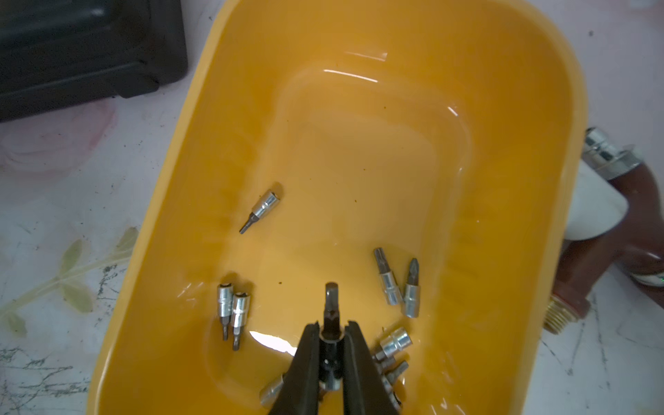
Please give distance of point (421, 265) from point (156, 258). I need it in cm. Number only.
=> 14.7
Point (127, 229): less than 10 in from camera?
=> Yep
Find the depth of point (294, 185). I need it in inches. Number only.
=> 6.4
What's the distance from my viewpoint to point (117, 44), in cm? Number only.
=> 12.8
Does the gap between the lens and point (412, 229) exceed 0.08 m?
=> Yep
